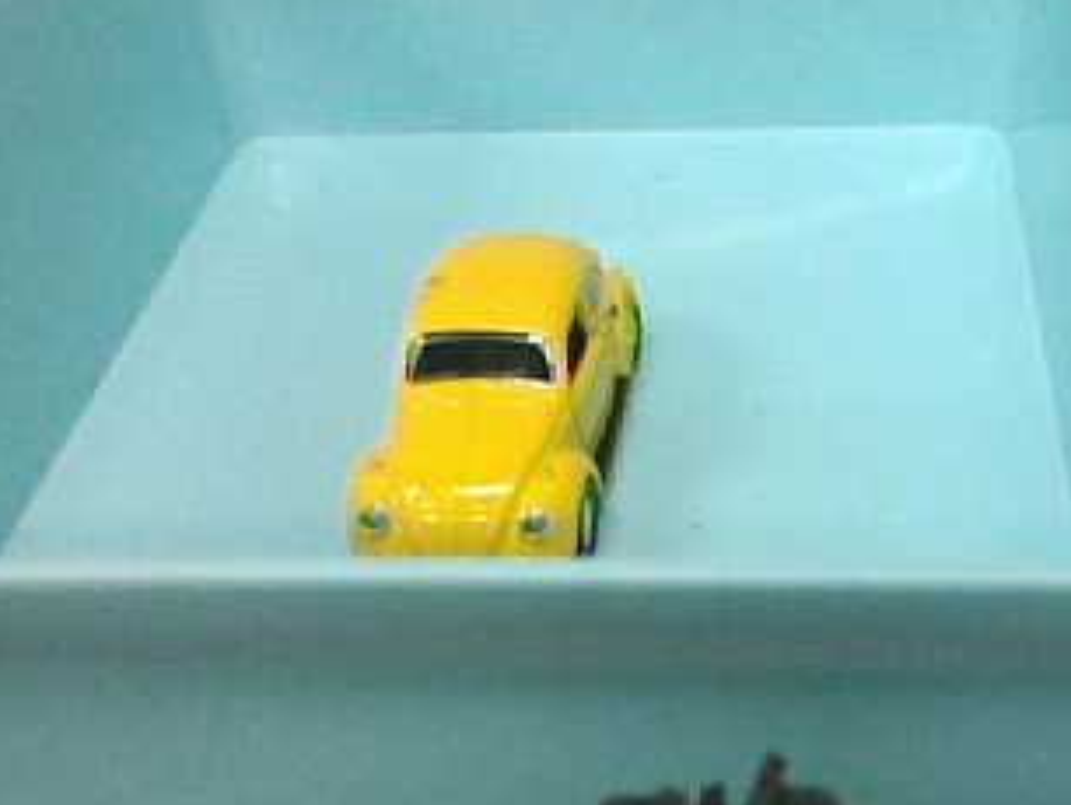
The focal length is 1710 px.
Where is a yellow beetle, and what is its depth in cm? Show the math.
Position in the image: (519, 355)
Edge pixels: (399, 381), (607, 428)
Apparent size = sqrt((607 - 399)^2 + (428 - 381)^2) = 213 px
Real size: about 4.4 cm
Distance from the camera = focal length * real size / apparent size = 1710 * 4.4 / 213 = 35.3 cm
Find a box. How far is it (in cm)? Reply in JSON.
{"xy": [15, 708], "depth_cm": 20.6}
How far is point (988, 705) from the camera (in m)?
0.20
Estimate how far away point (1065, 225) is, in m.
0.38
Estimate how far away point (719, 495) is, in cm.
36.1
